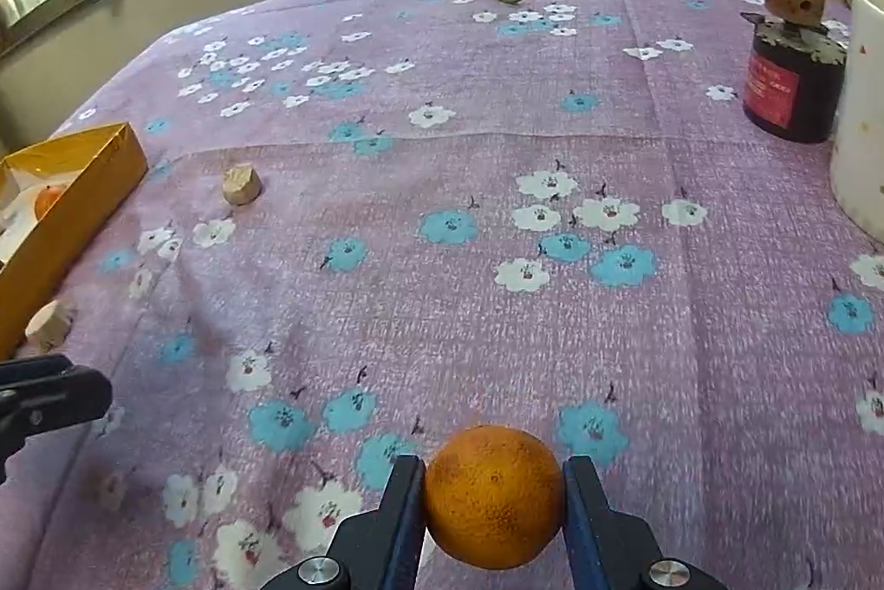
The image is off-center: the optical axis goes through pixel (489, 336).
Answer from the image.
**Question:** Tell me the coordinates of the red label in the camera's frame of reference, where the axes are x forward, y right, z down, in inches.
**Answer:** [9.2, 6.0, -5.2]

